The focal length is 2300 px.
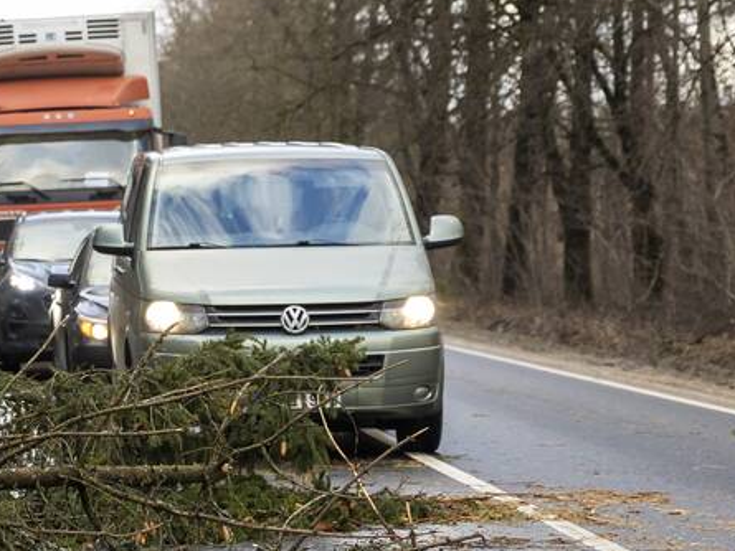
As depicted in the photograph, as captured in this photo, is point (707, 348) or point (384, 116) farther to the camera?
point (384, 116)

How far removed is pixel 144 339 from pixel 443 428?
3.54m

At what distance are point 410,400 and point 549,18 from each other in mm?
18014

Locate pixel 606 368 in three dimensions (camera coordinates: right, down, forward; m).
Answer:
(2.74, 1.07, 26.74)

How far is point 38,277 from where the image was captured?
947 inches

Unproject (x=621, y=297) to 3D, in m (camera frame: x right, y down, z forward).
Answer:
(3.93, 0.35, 36.09)

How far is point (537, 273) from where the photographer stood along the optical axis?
133 ft

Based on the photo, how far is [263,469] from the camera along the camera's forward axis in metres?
9.99

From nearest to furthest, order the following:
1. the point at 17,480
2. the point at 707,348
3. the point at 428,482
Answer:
the point at 17,480 → the point at 428,482 → the point at 707,348

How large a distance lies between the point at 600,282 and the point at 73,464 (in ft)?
113

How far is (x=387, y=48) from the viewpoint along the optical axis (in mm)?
36926

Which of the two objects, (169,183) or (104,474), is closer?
(104,474)

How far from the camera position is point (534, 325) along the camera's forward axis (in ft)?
119

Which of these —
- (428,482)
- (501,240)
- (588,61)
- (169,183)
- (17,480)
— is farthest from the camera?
(501,240)

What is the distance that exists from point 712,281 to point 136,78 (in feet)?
25.8

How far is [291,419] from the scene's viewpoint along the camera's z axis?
10.0 m

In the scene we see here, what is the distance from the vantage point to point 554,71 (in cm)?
3365

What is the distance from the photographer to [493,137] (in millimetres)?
38894

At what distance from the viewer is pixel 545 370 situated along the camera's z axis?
2629 cm

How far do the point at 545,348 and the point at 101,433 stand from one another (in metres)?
23.4

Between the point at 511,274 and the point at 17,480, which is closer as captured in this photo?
the point at 17,480

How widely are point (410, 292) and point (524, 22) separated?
19.8 m

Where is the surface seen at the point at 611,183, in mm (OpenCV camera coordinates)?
(3994, -1501, 38213)
